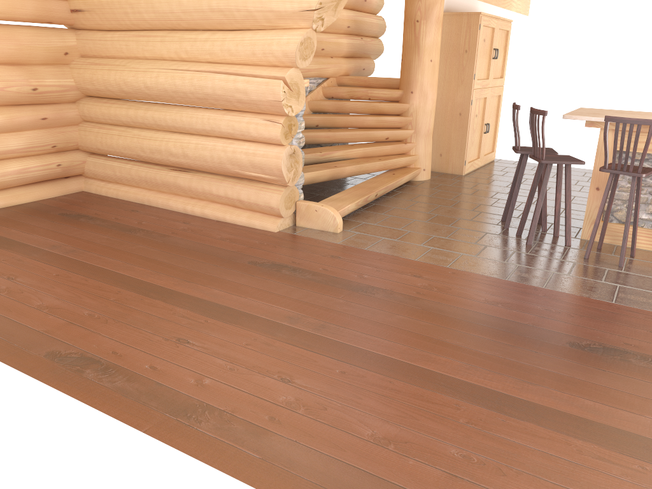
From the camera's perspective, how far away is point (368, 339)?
3.69 metres

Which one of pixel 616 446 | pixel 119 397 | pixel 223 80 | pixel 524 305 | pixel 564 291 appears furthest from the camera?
pixel 223 80

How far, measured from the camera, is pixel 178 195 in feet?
21.5

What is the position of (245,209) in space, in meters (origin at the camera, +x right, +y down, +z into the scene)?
(-0.87, -0.37, 6.10)

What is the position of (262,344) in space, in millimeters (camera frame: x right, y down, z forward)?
(-402, 633, 3584)

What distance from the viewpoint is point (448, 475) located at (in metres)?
2.50

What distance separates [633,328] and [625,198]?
2161 mm

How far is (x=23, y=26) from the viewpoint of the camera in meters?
6.41

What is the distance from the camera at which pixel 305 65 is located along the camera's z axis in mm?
5515

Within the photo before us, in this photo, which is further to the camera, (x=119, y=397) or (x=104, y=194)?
(x=104, y=194)

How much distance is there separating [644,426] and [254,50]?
4516 mm

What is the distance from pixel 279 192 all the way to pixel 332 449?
350 centimetres

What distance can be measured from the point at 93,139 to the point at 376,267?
4.17 m

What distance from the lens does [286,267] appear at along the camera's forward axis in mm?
4875

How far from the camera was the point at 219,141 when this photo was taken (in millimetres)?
6003

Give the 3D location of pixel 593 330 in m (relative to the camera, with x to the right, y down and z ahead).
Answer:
(1.85, 0.59, 3.91)

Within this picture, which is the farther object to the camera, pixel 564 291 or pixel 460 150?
pixel 460 150

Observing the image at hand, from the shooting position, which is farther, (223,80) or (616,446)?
(223,80)

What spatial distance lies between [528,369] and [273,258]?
2482 millimetres

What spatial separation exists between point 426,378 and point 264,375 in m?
0.93

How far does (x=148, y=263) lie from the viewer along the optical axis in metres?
4.88

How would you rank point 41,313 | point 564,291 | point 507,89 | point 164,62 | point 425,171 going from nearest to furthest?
point 41,313 → point 564,291 → point 164,62 → point 425,171 → point 507,89

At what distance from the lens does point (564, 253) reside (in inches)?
215
